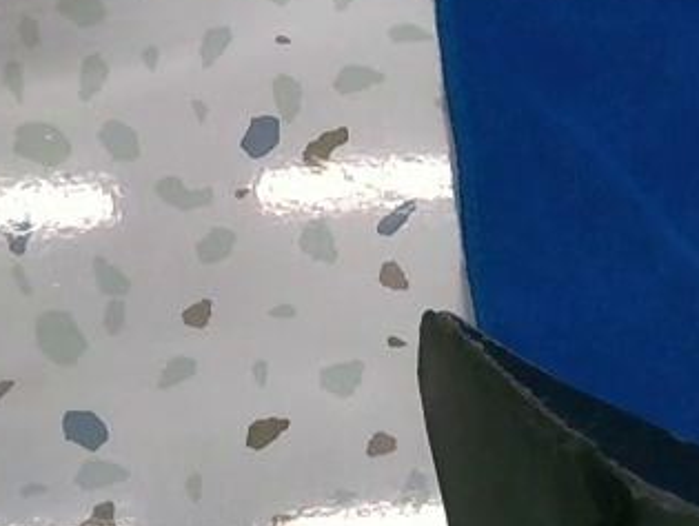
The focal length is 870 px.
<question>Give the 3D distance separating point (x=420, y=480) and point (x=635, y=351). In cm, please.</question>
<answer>8.3cm or so.</answer>
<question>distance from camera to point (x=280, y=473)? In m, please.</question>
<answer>Close to 0.291m.</answer>
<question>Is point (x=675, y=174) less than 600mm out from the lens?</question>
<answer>yes</answer>
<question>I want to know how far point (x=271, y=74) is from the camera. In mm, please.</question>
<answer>I'd estimate 296mm.</answer>
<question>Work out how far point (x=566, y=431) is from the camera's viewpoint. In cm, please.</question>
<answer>Around 9.8cm.</answer>
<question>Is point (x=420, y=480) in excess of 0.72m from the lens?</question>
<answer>no</answer>
